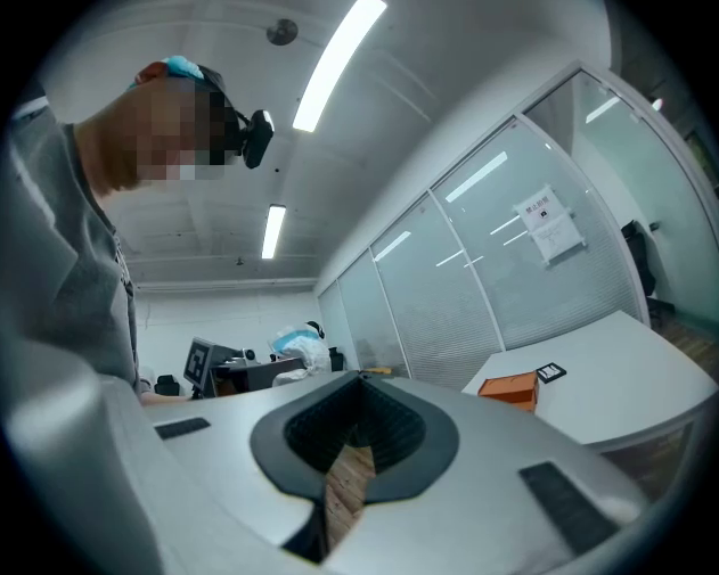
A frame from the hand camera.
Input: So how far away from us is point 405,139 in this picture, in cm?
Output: 169.4
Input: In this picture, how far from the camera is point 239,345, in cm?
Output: 303.8
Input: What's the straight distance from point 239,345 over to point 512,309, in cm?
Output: 426.1
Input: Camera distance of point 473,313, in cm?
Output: 131.7
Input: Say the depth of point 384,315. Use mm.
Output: 2239
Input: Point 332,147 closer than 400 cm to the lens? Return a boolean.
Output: True
